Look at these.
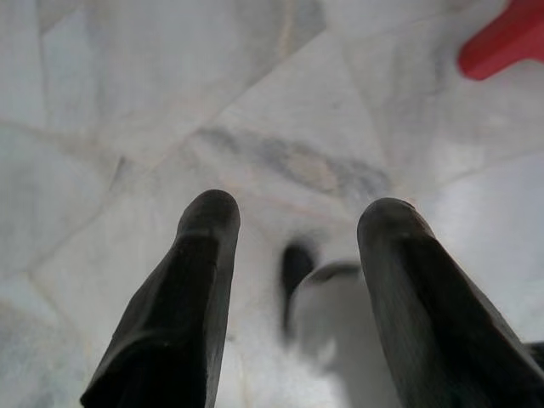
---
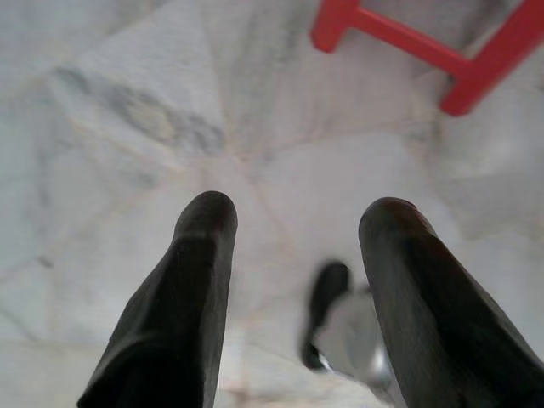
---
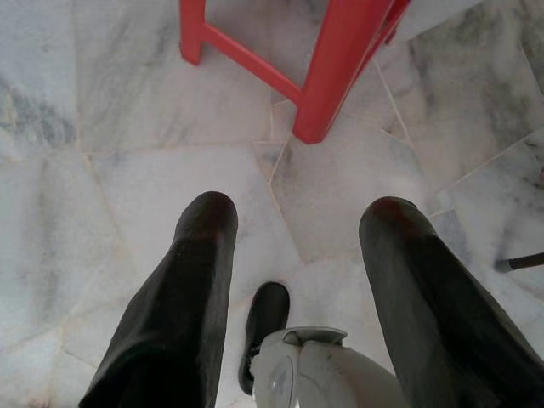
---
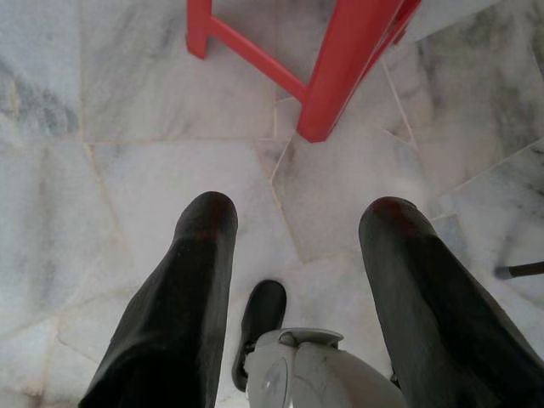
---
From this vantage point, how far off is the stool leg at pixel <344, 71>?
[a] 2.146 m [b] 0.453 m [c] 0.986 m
b
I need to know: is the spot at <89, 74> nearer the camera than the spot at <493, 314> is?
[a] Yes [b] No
b
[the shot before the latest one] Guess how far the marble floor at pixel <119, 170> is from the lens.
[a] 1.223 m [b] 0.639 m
b
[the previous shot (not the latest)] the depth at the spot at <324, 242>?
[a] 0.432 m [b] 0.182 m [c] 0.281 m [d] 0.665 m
d
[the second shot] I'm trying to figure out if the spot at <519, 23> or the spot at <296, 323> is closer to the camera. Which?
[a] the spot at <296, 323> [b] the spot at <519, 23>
b
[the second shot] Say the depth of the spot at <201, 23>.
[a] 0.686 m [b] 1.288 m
a
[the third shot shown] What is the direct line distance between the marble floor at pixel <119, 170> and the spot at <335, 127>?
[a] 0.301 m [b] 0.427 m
b
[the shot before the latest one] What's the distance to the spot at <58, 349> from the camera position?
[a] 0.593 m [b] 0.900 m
a
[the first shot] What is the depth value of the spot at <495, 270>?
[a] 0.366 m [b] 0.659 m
b
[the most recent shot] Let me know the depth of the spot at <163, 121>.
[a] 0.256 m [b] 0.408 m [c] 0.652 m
c
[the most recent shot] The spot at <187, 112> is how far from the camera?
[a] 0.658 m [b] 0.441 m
a
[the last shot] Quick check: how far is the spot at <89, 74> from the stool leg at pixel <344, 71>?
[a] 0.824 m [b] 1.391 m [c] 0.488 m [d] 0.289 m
c
